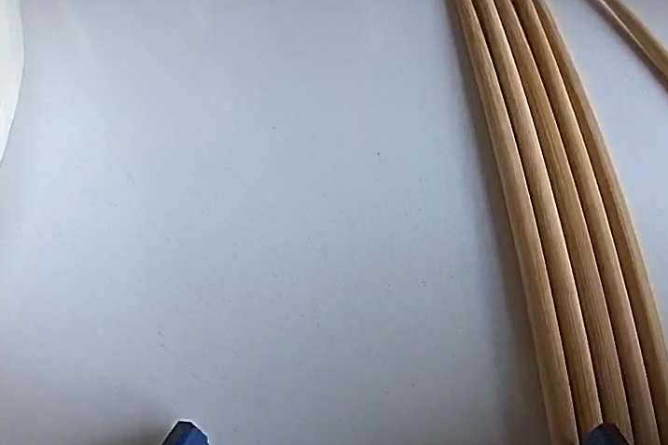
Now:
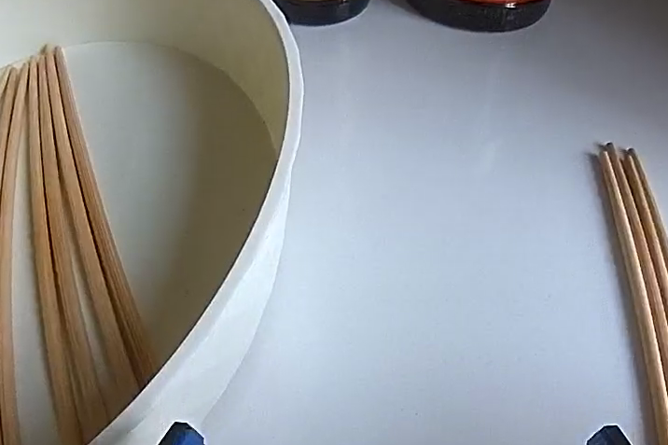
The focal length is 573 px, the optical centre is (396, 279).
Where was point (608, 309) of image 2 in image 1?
[480, 168]
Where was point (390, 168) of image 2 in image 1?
[173, 20]
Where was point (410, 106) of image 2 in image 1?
out of view
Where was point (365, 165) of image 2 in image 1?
[143, 22]
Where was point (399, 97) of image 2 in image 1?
out of view
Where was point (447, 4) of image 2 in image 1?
out of view
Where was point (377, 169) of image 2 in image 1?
[156, 23]
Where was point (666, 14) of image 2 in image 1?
out of view
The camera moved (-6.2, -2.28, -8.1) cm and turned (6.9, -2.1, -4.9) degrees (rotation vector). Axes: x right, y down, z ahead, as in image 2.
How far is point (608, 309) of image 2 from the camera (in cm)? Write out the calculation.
Same point in image 1: (480, 168)
Lens distortion: too large to triangulate
Estimated depth ≈ 23.8 cm
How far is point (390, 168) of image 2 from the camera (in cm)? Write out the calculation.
Same point in image 1: (173, 20)
Lens distortion: too large to triangulate
Estimated depth ≈ 27.0 cm
